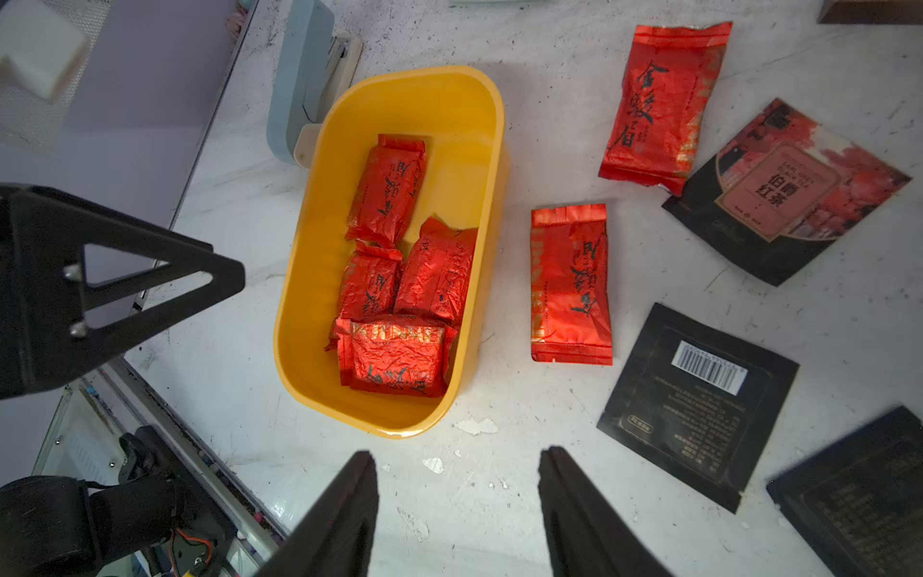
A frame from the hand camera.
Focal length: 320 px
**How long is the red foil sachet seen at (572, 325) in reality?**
4.1 inches

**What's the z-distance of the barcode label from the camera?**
7.9 inches

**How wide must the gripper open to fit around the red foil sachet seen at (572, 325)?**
2.0 inches

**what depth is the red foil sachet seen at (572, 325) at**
8.8 inches

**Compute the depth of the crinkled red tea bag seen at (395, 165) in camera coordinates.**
11.4 inches

